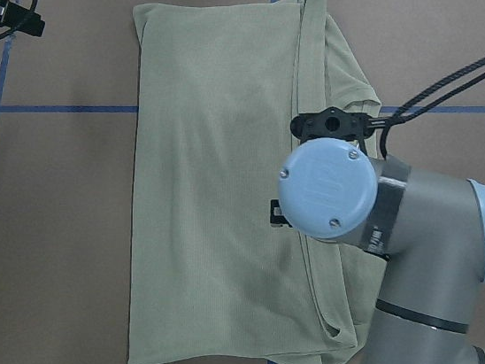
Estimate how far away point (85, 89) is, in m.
0.91
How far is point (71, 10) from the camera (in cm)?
95.5
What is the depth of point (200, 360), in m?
0.77
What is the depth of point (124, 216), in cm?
83.8
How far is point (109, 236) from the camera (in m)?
0.83
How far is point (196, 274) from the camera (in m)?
0.78
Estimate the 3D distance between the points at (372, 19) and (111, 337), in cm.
59.6
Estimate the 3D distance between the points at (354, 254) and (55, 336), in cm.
39.6
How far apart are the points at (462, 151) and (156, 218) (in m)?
0.44
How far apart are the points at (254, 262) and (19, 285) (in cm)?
30.6
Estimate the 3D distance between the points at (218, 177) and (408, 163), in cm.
26.6
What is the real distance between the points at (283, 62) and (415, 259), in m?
0.51
